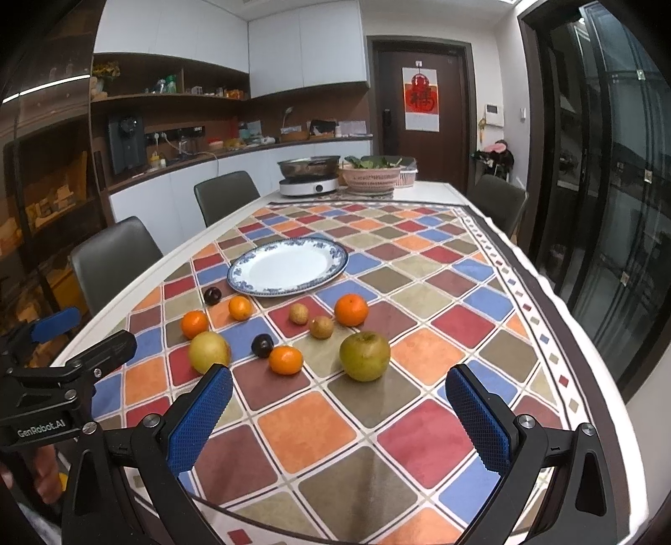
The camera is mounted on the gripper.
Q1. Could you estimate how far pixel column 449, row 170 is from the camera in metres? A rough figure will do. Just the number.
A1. 2.2

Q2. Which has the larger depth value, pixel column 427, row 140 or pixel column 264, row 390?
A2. pixel column 427, row 140

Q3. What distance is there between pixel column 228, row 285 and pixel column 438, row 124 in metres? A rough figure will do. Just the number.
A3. 2.5

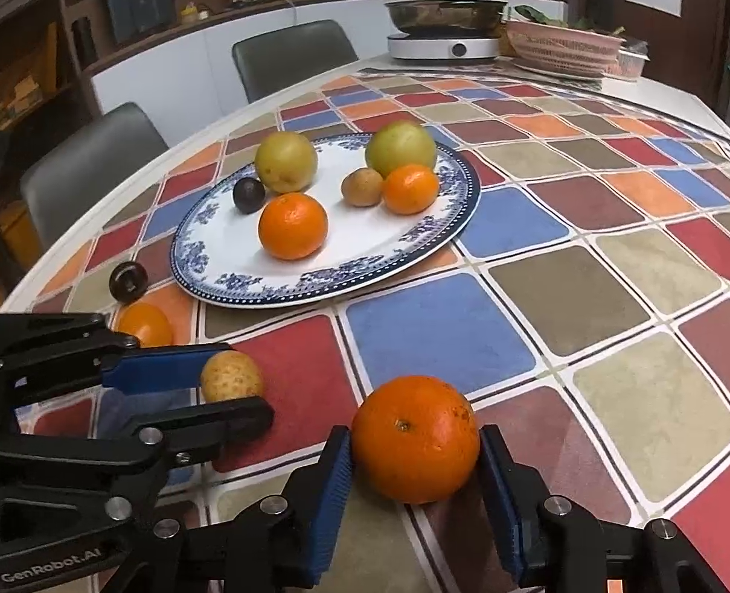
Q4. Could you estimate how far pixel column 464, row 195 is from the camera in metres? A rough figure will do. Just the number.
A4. 0.2

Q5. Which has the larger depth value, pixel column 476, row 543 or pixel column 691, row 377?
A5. pixel column 691, row 377

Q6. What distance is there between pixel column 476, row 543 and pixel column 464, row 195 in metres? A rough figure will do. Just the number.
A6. 0.2

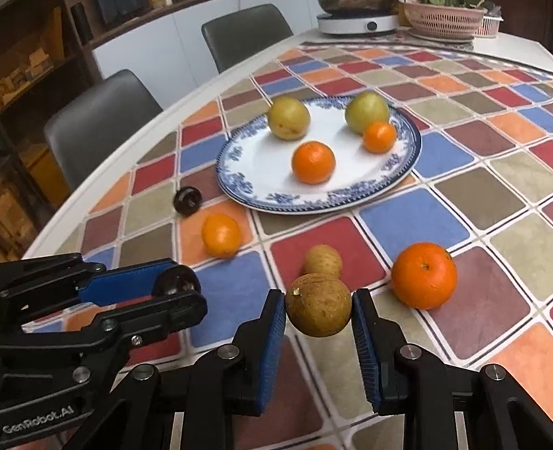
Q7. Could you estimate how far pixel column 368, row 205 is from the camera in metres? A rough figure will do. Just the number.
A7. 0.2

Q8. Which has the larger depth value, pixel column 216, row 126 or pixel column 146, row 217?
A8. pixel column 216, row 126

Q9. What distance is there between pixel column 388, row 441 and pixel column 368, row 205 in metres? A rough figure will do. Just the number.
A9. 0.2

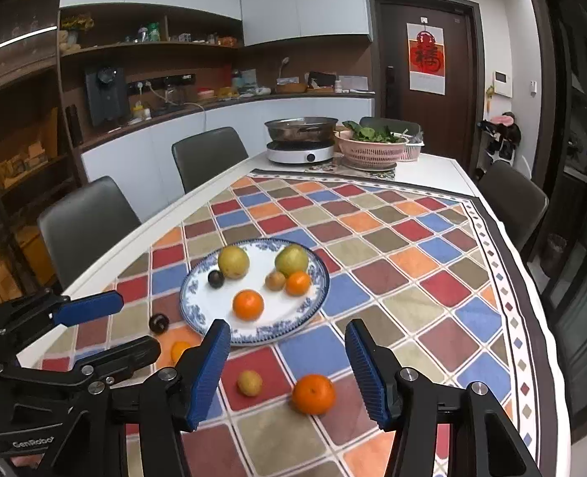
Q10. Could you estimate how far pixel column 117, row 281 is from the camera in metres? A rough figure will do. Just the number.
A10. 0.4

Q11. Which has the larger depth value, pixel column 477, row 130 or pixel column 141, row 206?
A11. pixel column 477, row 130

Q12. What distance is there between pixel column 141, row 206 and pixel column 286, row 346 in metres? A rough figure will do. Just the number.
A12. 1.1

